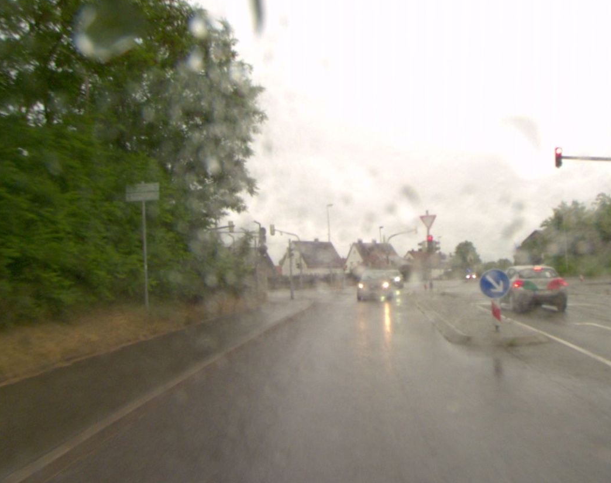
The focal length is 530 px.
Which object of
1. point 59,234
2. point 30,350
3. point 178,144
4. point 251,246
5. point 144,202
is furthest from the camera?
point 251,246

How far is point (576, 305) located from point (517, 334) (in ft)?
33.4

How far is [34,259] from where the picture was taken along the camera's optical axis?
9227 mm

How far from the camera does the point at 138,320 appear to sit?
41.1ft

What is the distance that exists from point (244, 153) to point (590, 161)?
593 inches

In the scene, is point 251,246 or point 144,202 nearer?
point 144,202

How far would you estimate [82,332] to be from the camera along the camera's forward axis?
10.5m

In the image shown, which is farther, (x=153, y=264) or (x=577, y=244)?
(x=577, y=244)

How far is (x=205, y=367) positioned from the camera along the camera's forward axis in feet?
28.0

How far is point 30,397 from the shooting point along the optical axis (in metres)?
6.96

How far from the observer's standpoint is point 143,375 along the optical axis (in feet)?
26.7

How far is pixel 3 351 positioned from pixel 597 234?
203 feet

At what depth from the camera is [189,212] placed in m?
16.7

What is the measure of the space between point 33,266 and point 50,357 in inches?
66.5

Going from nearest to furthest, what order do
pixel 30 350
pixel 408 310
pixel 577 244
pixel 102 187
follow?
pixel 30 350
pixel 102 187
pixel 408 310
pixel 577 244

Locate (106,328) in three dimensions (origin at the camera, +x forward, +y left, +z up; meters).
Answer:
(11.32, 4.13, -1.85)

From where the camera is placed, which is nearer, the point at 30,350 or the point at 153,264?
the point at 30,350

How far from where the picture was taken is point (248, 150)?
683 inches

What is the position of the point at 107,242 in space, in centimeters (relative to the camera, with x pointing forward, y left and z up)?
(1246, 450, -4)

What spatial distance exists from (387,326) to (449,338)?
353 centimetres

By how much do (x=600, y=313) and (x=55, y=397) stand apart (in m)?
16.0

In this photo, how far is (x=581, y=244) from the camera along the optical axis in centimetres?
5983

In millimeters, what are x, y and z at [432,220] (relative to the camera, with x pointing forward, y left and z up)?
(25576, -6220, 975)
